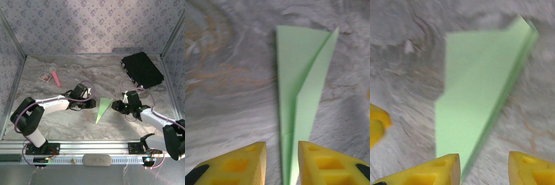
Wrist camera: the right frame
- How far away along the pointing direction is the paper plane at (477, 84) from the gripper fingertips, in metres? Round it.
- Looks like 0.08 metres.
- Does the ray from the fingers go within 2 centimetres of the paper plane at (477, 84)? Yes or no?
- yes
